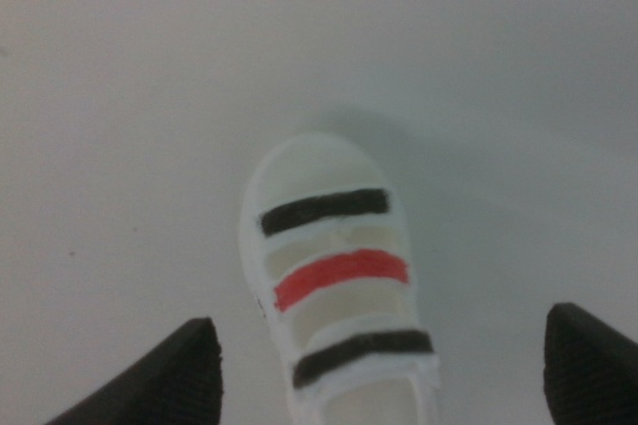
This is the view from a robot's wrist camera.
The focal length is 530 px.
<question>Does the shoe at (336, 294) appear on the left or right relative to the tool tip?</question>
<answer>Left.</answer>
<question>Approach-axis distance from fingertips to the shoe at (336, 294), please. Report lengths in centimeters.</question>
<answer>About 3.8 centimeters.</answer>
